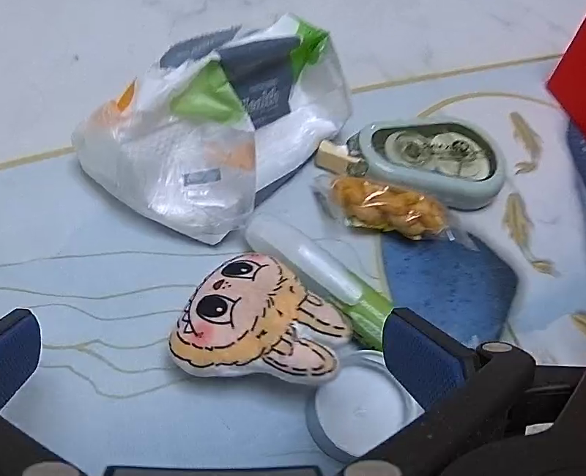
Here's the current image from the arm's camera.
Input: Find the depth of the cartoon-face plush located at column 256, row 329. Use cm. Tell me briefly.
Output: Roughly 17.3 cm.
Input: I'm trying to figure out if the green-white tube located at column 321, row 274 or the grey oval tin located at column 435, row 154 is closer to the camera. Which? Tell me briefly.
Output: The closer one is the green-white tube.
Input: Which is closest to the camera between the surface at column 112, row 12 and the round lid located at column 358, row 410? Tell me briefly.
Output: The round lid located at column 358, row 410 is closer.
Input: Find the distance between the surface at column 104, row 325 and the camera. Use cm. Tell me briefly.
Output: 19.0 cm.
Input: How far from the camera would you say the white wipes pack located at column 219, row 128 is (cm)? Tell me briefly.
Output: Roughly 20.5 cm.
Input: Distance, the green-white tube located at column 321, row 274 to the grey oval tin located at column 435, row 154 (cm)? Tell me briefly.
Output: I'd say 9.6 cm.
Input: The round lid located at column 358, row 410 to the wrapped orange snack located at column 387, row 209, how far (cm)? Tell me briefly.
Output: It's about 8.5 cm.
Input: Taking 40 cm as the threshold, is the wrapped orange snack located at column 387, row 209 beyond it from the camera?
Output: No.
